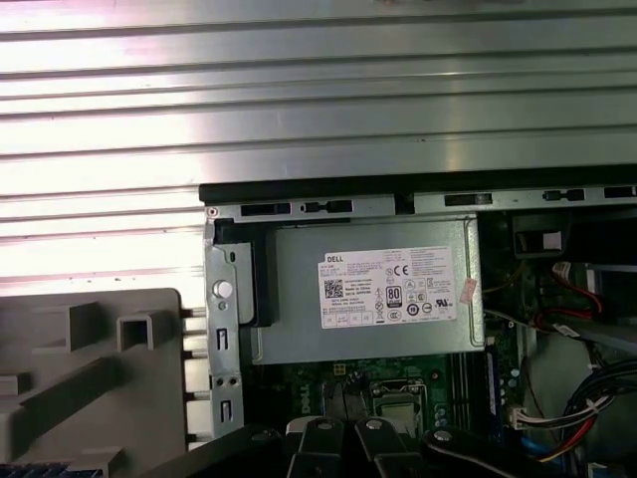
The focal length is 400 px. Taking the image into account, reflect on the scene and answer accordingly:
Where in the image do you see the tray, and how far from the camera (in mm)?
(91, 378), 331 mm

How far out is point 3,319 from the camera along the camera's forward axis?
1.207 feet

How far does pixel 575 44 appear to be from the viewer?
1.291 feet

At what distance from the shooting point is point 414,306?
224 millimetres

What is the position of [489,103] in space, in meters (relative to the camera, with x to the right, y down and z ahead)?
(0.170, -0.140, 0.389)

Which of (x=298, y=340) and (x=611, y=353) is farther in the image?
(x=611, y=353)

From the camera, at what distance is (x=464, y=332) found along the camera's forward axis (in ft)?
0.736

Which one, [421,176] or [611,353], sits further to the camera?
[611,353]

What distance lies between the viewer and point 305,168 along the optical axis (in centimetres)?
38.3

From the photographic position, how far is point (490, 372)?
34.3cm

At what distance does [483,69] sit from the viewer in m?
0.390

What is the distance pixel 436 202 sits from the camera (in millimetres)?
217

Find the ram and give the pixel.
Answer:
(35, 466)

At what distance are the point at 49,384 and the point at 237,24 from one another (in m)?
0.356

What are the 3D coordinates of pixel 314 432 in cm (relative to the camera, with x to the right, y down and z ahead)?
(-0.1, 5.2, 10.7)

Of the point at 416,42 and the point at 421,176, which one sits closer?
the point at 421,176

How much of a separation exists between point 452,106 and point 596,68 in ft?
0.505

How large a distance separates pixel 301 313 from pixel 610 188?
0.616 feet

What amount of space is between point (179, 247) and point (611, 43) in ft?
1.566
